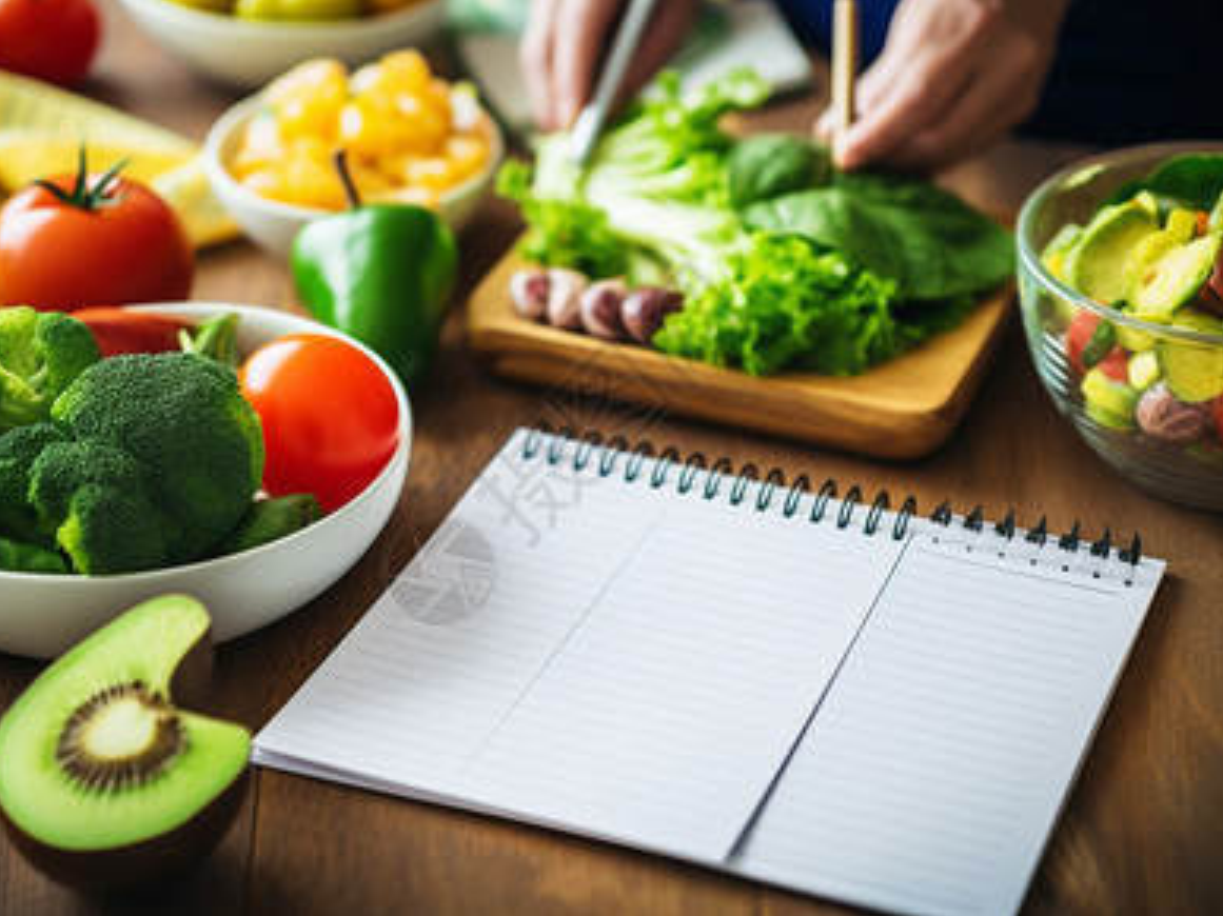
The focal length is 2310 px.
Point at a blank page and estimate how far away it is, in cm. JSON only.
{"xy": [589, 652], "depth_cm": 54.4}
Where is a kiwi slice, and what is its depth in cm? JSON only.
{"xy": [118, 753], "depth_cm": 47.9}
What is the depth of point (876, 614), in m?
0.55
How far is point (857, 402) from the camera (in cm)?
61.2
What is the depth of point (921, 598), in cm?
55.8
